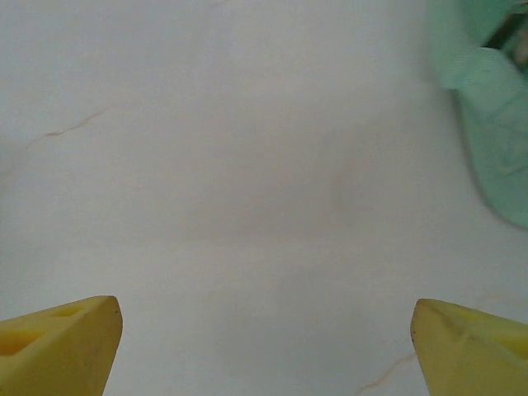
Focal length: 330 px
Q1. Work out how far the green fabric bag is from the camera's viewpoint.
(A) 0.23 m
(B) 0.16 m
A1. (B) 0.16 m

